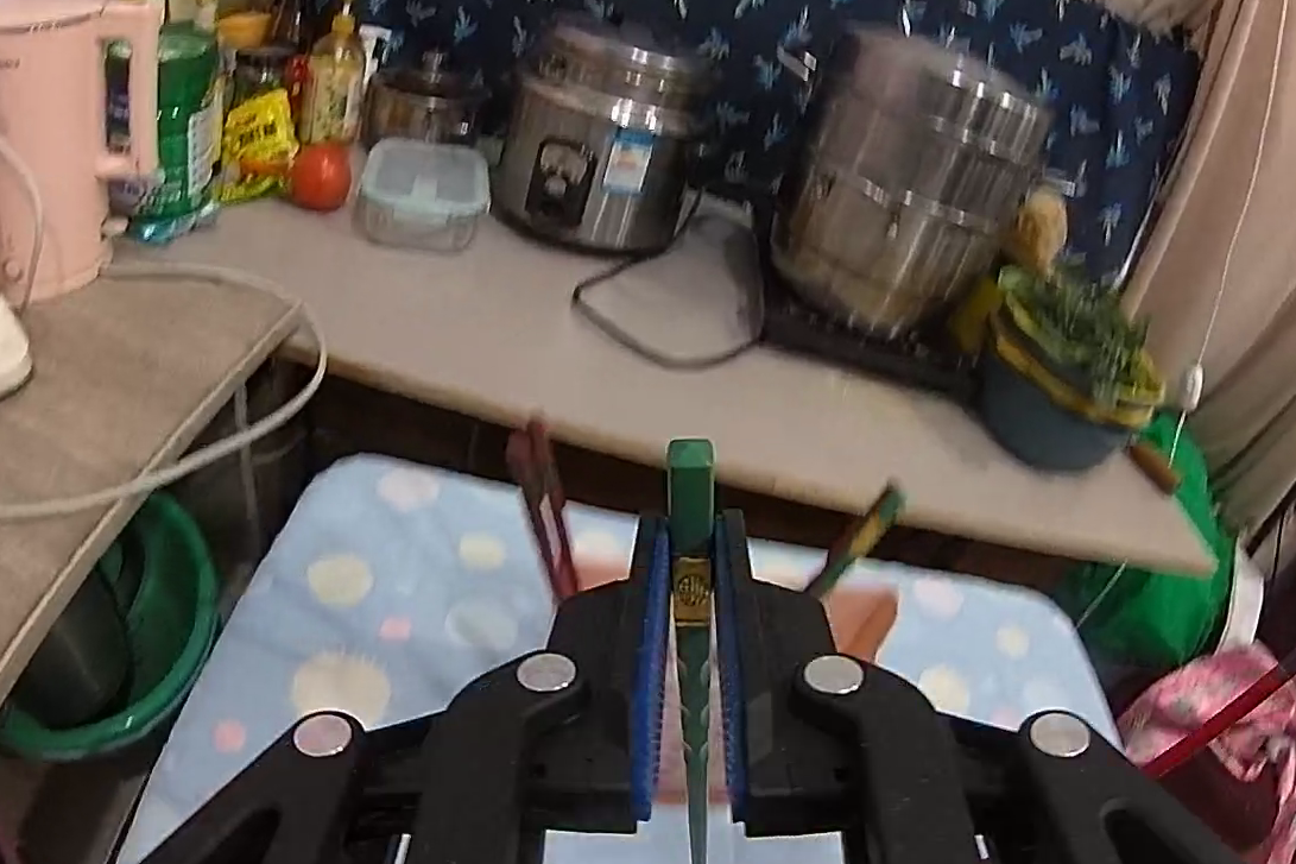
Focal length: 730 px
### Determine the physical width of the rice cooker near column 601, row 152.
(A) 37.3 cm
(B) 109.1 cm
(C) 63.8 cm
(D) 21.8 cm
(D) 21.8 cm

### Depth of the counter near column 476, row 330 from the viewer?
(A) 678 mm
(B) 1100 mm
(A) 678 mm

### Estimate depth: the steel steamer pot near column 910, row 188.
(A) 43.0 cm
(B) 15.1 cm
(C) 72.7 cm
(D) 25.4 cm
(C) 72.7 cm

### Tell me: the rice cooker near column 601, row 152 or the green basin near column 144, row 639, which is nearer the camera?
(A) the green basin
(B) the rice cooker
(A) the green basin

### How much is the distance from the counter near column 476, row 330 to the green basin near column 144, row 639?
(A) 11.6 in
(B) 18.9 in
(B) 18.9 in

